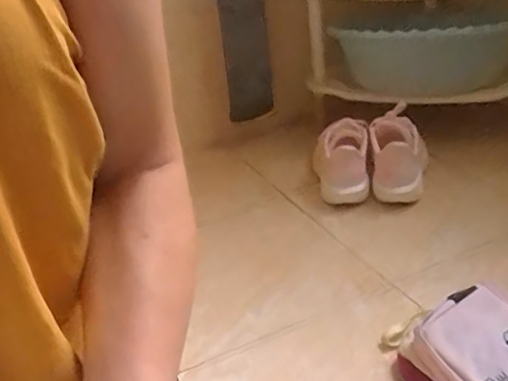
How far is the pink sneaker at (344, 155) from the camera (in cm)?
91.1
